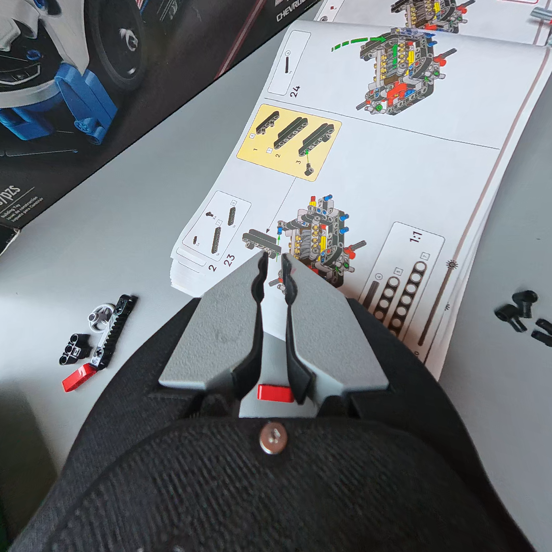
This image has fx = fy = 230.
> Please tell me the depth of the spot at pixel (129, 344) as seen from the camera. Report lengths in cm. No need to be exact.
17
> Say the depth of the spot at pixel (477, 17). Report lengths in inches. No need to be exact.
8
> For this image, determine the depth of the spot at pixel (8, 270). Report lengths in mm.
212
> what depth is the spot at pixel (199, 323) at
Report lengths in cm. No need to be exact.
8
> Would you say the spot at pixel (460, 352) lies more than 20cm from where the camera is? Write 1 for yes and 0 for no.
0
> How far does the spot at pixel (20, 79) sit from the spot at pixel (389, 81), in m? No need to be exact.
0.26
